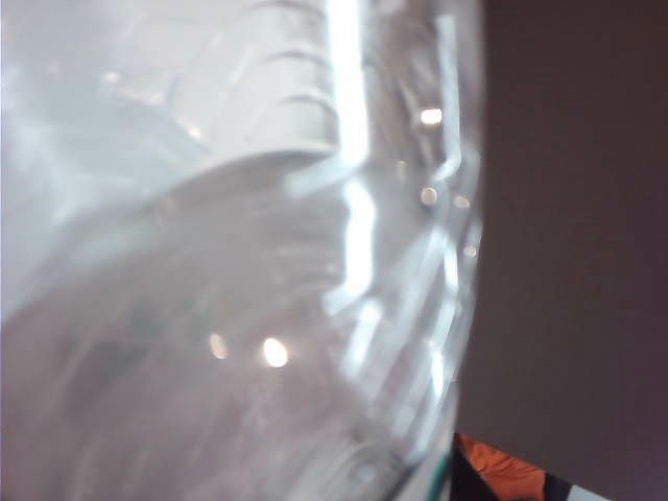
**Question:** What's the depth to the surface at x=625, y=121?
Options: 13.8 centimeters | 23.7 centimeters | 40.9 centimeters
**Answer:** 40.9 centimeters

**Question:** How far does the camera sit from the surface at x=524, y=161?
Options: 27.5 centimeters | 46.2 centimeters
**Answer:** 46.2 centimeters

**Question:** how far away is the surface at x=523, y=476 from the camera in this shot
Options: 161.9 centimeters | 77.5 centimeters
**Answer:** 161.9 centimeters

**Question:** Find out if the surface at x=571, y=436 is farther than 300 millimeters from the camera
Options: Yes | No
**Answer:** Yes

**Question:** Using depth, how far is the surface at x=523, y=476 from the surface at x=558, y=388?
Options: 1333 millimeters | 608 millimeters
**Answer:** 1333 millimeters

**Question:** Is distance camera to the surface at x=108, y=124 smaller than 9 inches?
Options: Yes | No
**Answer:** No

